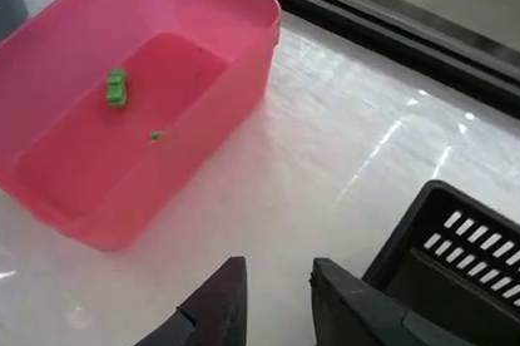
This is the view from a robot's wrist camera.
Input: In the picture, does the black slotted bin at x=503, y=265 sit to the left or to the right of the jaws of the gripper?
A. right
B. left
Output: A.
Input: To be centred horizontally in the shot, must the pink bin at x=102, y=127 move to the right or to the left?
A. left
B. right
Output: B.
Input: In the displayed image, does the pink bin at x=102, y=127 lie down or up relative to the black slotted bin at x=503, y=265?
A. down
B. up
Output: B.
